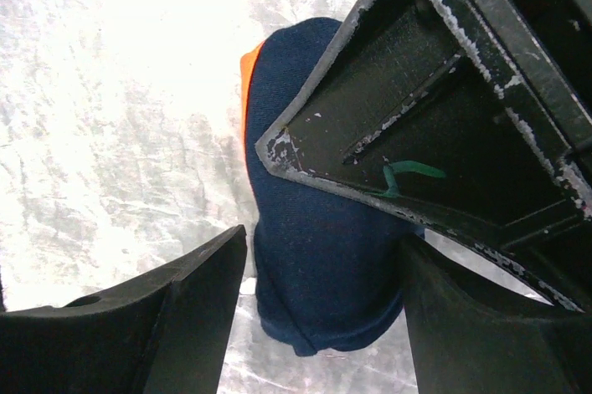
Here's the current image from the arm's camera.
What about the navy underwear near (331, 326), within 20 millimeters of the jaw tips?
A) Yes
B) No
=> B) No
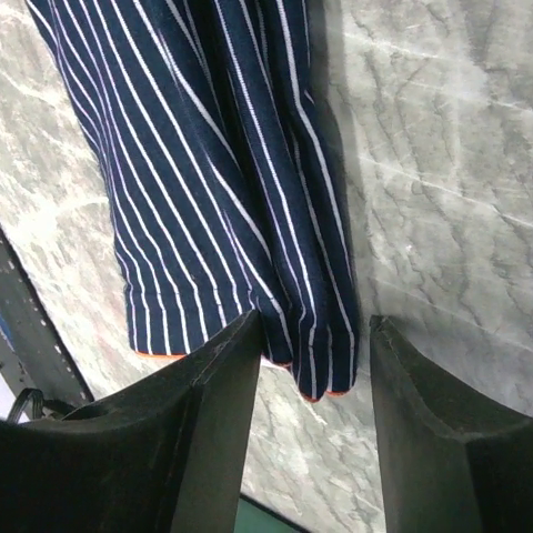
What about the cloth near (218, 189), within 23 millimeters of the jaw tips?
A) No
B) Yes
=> A) No
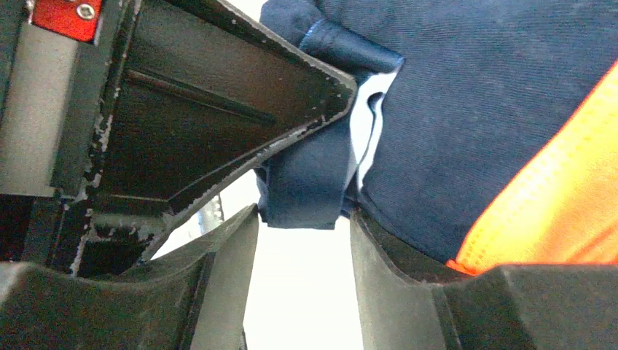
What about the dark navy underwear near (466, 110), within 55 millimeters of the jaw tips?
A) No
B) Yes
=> A) No
